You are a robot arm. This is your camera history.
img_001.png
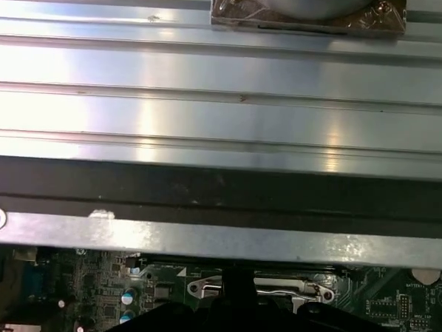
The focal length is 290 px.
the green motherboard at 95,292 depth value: 0.203 m
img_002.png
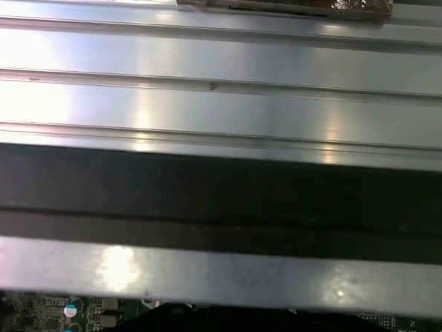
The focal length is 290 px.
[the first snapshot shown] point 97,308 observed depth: 0.202 m
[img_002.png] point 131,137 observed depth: 0.216 m
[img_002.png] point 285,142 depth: 0.219 m
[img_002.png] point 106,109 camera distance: 0.215 m
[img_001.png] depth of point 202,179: 0.063 m
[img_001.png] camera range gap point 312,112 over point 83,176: 0.180 m
